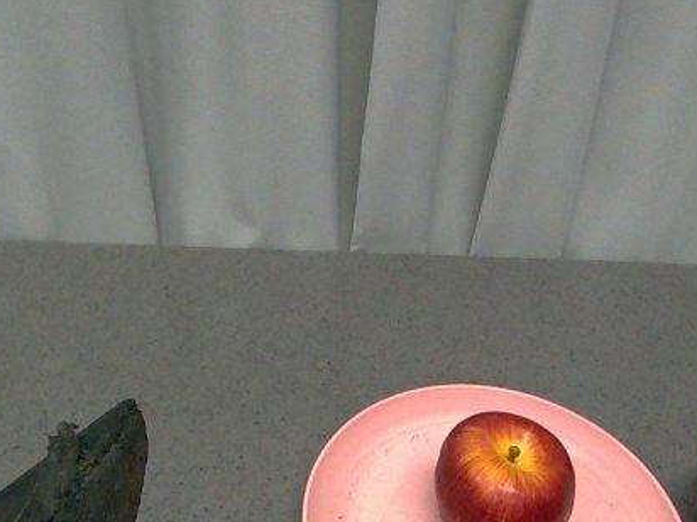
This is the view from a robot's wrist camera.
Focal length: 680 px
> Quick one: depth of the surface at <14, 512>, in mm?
72 millimeters
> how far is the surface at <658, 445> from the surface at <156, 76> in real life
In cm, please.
53 centimeters
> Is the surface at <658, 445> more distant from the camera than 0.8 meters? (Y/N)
N
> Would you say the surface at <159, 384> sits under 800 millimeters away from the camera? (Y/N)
Y
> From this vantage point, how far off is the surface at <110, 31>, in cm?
60 centimeters
